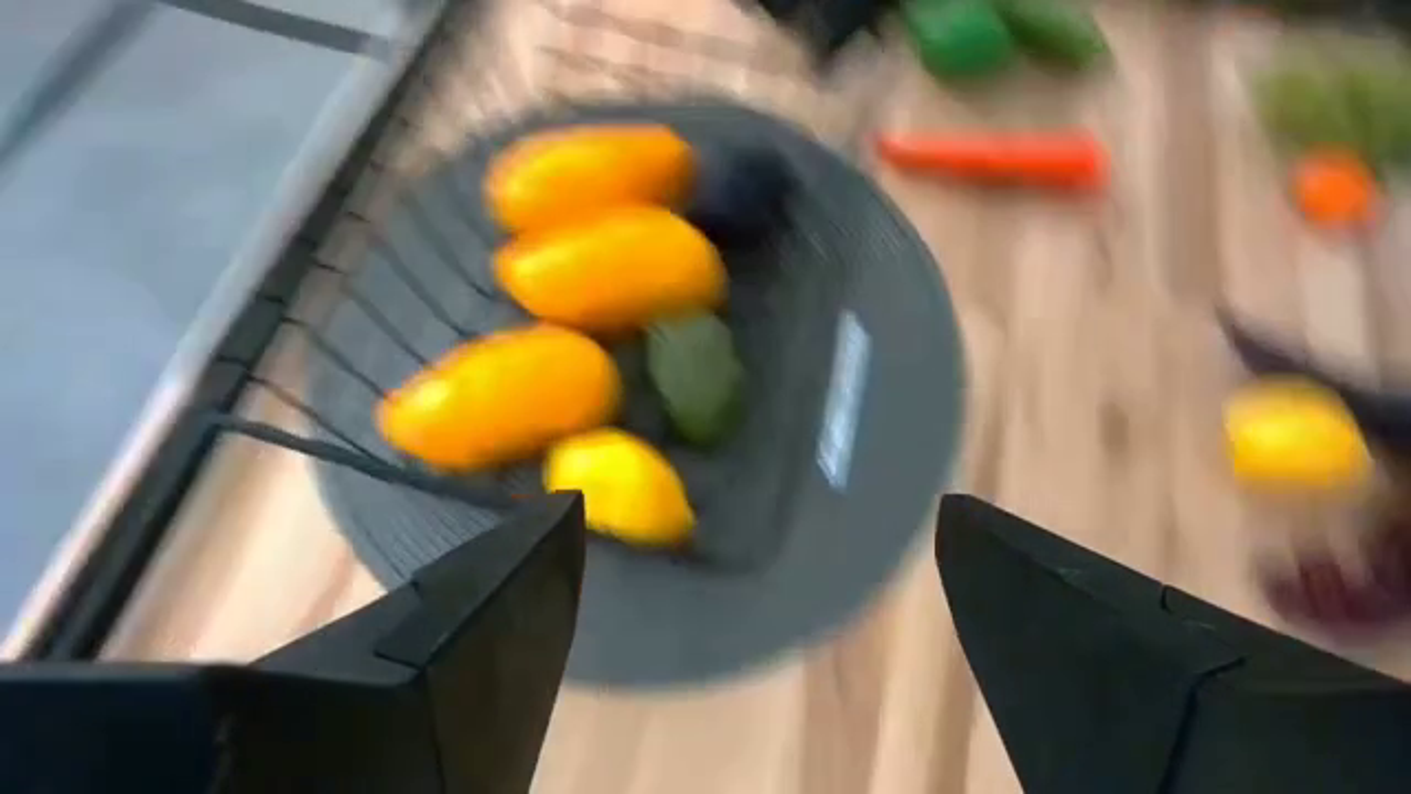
> Which side of the green fruit at column 693, row 362 needs a block so the yellow toy lemon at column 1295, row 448 can't slide sideways into it, right or left, from the camera's view?
right
> Filling the blank in 'the green fruit at column 693, row 362 is to the ___ of the yellow toy lemon', which word makes it false, left or right?
right
